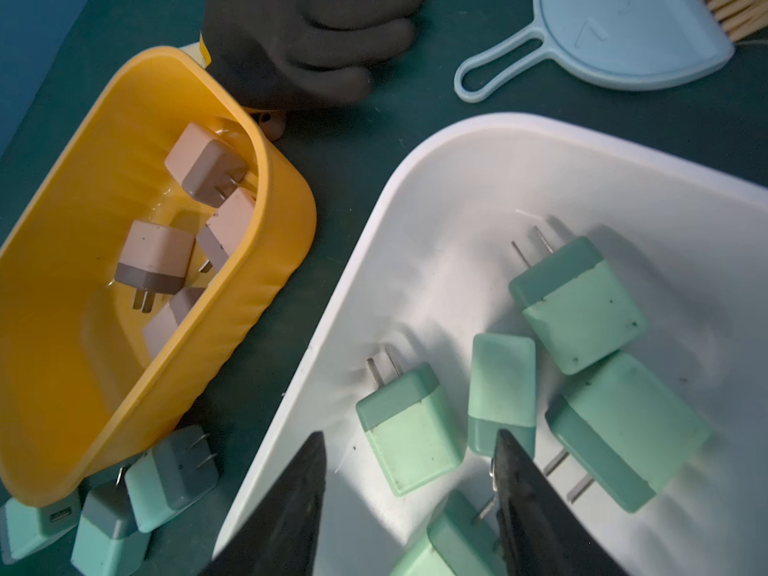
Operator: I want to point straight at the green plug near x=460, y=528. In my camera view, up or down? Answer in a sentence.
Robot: Judging by the wrist camera, the tool tip reaches alignment with the green plug near x=460, y=528 by moving down.
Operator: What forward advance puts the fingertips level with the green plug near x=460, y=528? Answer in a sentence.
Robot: Projected onto the approach axis, the distance from the fingertips to the green plug near x=460, y=528 comes to 2.0 centimeters.
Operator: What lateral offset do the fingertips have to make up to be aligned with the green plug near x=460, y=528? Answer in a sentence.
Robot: In the left-right direction, the green plug near x=460, y=528 is displaced from the claw by 2.1 centimeters to the right.
